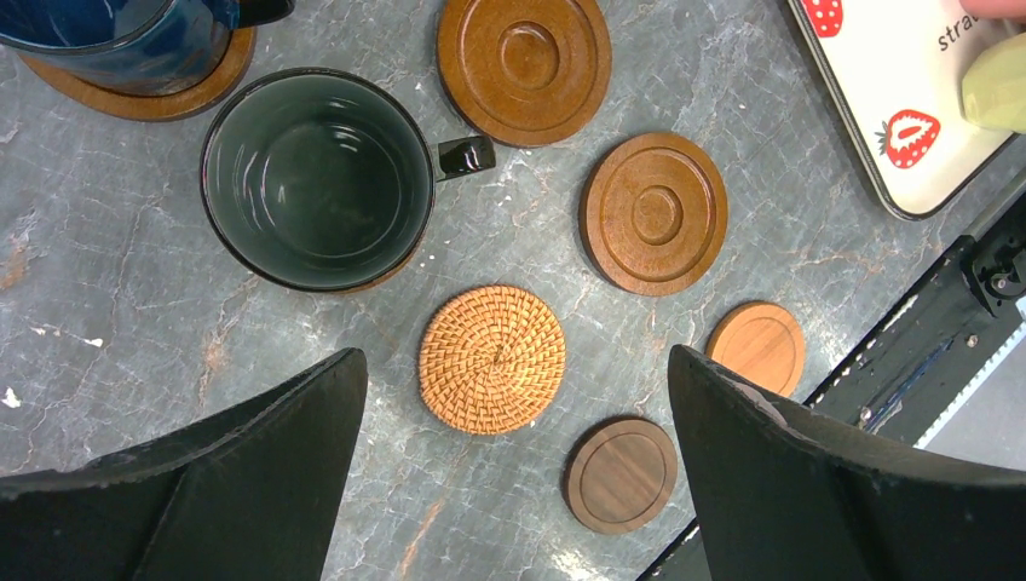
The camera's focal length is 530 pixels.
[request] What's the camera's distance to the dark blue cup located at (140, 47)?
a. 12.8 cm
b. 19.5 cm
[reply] b.
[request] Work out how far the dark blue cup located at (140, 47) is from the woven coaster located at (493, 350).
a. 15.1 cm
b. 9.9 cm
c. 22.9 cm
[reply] c.
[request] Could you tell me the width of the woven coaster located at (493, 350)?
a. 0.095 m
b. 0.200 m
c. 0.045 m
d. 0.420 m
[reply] a.
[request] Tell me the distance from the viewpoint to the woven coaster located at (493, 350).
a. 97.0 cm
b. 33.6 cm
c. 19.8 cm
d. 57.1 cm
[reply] b.
